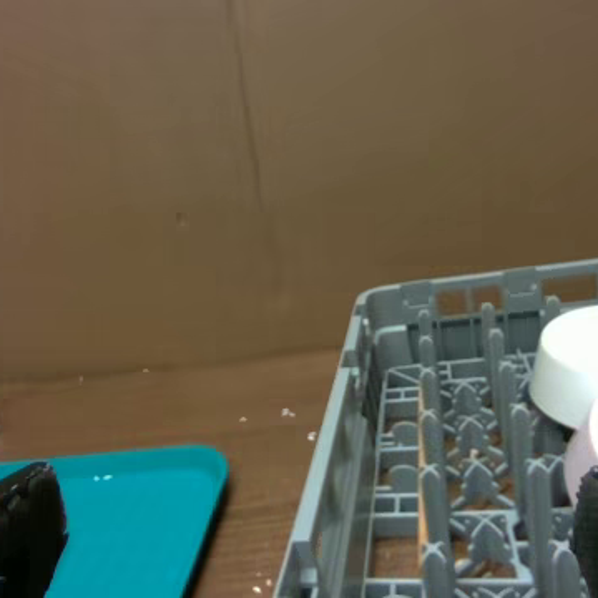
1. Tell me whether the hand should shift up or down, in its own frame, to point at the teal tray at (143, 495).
In the gripper's frame, the vertical direction toward the teal tray at (143, 495) is down.
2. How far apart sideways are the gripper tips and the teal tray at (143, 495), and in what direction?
The TCP must translate sideways to align with the teal tray at (143, 495), by 149 mm to the left.
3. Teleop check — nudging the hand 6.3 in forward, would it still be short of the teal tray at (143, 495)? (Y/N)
Y
